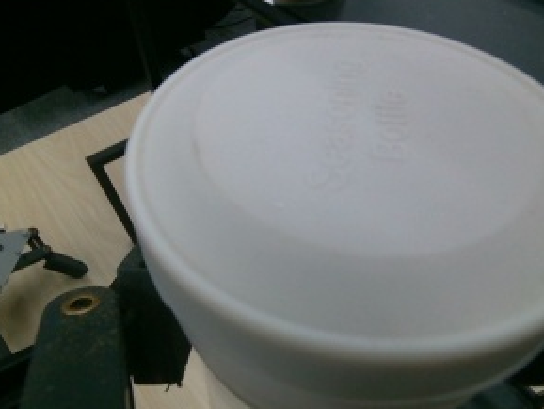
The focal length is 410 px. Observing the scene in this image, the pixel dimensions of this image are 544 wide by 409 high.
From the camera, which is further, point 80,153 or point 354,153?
point 80,153

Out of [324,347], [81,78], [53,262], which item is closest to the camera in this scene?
[324,347]

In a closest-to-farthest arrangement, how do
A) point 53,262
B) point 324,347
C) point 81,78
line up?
point 324,347, point 53,262, point 81,78

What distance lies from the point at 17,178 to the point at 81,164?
80 millimetres

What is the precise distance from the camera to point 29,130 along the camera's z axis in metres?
1.456

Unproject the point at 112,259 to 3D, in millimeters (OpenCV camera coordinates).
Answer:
(-177, 60, 459)

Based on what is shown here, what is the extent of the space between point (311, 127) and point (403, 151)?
16mm

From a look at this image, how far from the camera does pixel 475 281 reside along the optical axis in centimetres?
5.2

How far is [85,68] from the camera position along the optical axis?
1391 millimetres

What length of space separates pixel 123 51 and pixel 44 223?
112.7 centimetres

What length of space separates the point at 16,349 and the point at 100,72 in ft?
4.107

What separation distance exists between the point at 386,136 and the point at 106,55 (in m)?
1.543

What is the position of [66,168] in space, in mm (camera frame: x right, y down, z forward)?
(-270, -47, 546)

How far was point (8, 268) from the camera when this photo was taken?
1.097ft

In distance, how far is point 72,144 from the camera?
1.885 ft

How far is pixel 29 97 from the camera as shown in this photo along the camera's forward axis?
1344 mm

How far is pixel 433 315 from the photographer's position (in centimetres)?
4.9

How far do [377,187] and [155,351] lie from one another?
55mm

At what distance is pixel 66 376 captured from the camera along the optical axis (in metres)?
0.061

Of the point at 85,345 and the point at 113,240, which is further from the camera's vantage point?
the point at 113,240

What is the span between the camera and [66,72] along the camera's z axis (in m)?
1.362

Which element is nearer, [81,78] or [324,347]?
[324,347]

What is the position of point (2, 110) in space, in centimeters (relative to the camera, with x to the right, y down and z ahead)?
(-86.2, -30.3, 132.8)
